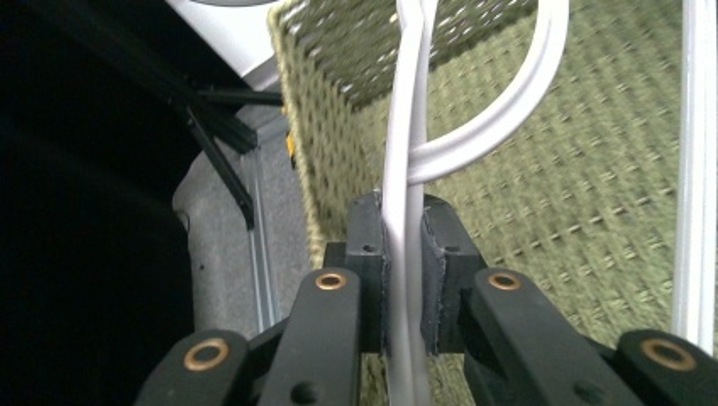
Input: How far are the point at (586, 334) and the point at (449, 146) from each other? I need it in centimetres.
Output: It's about 16.9 cm.
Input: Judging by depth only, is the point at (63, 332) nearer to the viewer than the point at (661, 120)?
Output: no
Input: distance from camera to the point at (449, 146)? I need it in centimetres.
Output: I'd say 9.5 cm.
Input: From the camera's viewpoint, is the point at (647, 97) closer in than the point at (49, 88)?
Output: yes
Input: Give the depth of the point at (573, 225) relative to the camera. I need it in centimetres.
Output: Looks like 22.2 cm.
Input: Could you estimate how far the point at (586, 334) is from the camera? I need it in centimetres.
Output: It's 20.0 cm away.
